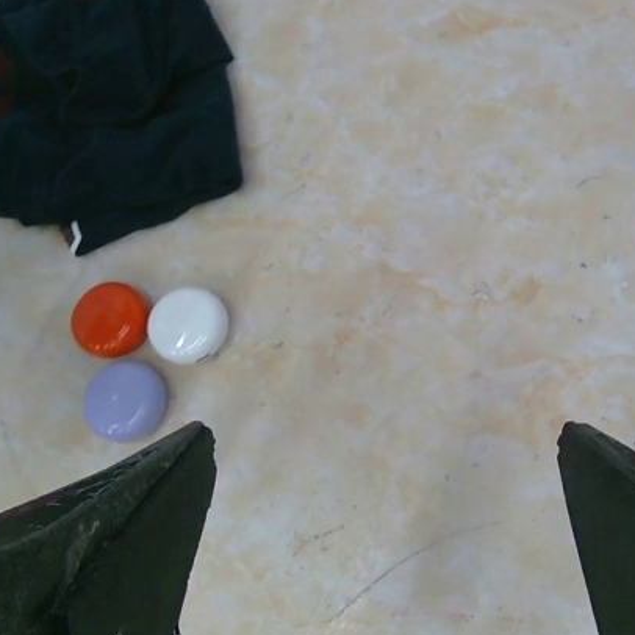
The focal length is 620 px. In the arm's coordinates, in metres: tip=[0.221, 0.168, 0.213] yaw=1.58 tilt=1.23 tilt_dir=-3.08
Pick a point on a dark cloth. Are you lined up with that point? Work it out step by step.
Dark cloth: pixel (91, 113)
Going straight down, the gripper lands at: (441, 511)
Gap right in the image ≈ -0.216 m
Gap up in the image ≈ 0.242 m
Image right, in the arm's axes = (cos(yaw), sin(yaw)) = (cos(1.58), sin(1.58)) = (-0.009, 1.000)
Image up, in the arm's axes = (-sin(yaw), cos(yaw)) = (-1.000, -0.009)
Move = gap right · image right + gap up · image up = -0.216 · (-0.009, 1.000) + 0.242 · (-1.000, -0.009) = (-0.240, -0.218) m
New position = tip + move = (0.221, 0.168) + (-0.240, -0.218) = (-0.019, -0.050) m
Distance to move = √((-0.240)² + (-0.218)²) = 0.324 m
Lined up (within 0.02 m)? 0.324 ≥ 0.02, so no
